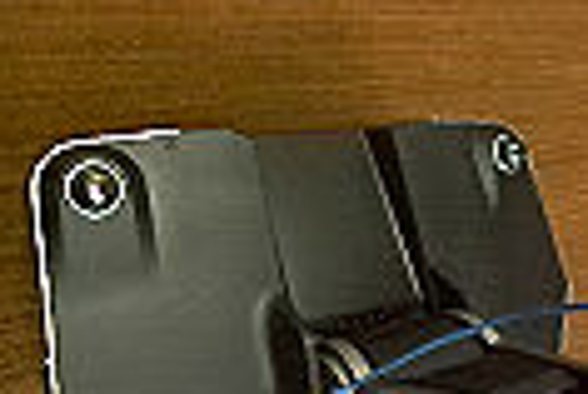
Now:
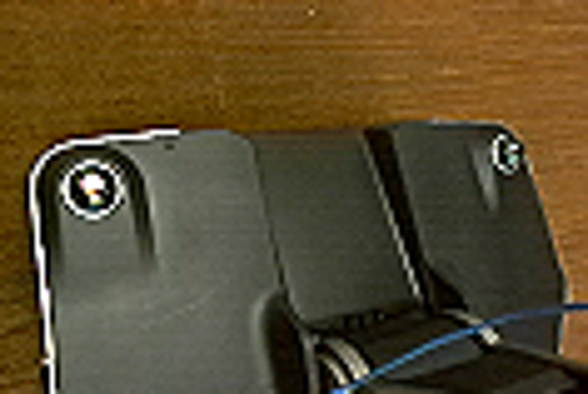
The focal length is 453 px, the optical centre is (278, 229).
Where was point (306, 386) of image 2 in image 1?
[307, 386]
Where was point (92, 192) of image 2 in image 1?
[92, 191]
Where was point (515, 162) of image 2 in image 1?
[516, 161]
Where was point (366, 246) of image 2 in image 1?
[366, 246]
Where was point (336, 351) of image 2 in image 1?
[337, 351]
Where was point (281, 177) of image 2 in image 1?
[282, 176]
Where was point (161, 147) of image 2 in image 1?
[161, 147]
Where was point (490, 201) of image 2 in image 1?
[491, 201]
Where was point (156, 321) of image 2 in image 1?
[157, 321]
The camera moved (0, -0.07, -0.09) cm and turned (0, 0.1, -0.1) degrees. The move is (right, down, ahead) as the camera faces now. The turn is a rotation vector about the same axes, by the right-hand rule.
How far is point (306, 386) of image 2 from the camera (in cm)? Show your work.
In image 1: (307, 386)
Lens distortion: small
Without the rotation = (307, 386) rotated by (0, -0.1, 0.1) degrees = (306, 386)
Shift in x = 306 − 306 = 0 px, too small to triangulate
Depth ≈ 42.4 cm
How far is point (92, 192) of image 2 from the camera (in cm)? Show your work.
In image 1: (92, 191)
Lens distortion: small
Without the rotation = (92, 191) rotated by (0, -0.1, 0.1) degrees = (91, 191)
Shift in x = 91 − 92 = -1 px, too small to triangulate
Depth ≈ 42.4 cm
